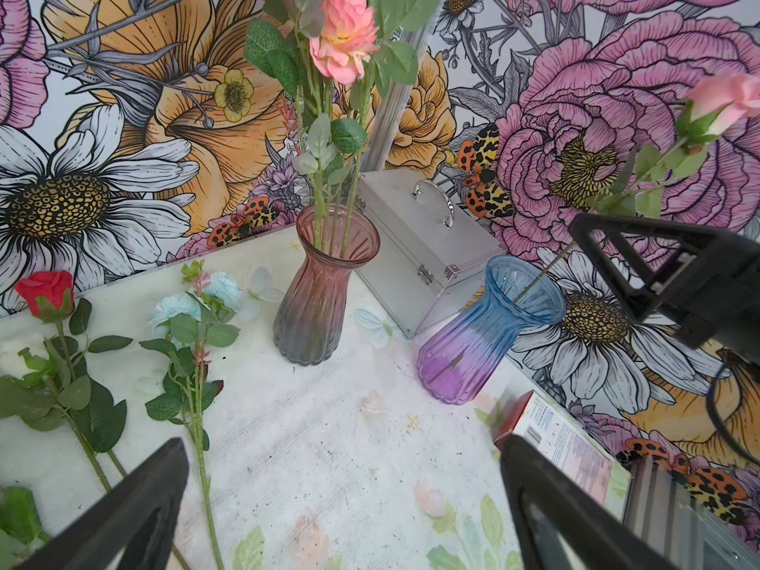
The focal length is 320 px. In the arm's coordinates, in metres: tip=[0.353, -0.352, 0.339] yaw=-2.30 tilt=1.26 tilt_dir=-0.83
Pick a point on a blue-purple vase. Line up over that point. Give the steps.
Blue-purple vase: at (489, 335)
Spot straight below the gripper: (258, 565)
Error right in the picture ≈ 0.244 m
Error up in the picture ≈ 0.207 m
Picture right, in the arm's axes = (cos(yaw), sin(yaw)) = (cos(-2.30), sin(-2.30)) = (-0.666, -0.746)
Picture up, in the arm's axes = (-sin(yaw), cos(yaw)) = (0.746, -0.666)
Move = error right × picture right + error up × picture up = 0.244 × (-0.666, -0.746) + 0.207 × (0.746, -0.666) = (-0.008, -0.320) m
Target = tip + move = (0.353, -0.352) + (-0.008, -0.320) = (0.345, -0.672) m
Distance to move = √((-0.008)² + (-0.320)²) = 0.320 m
Lined up already (within 0.02 m)? 0.320 ≥ 0.02, so no
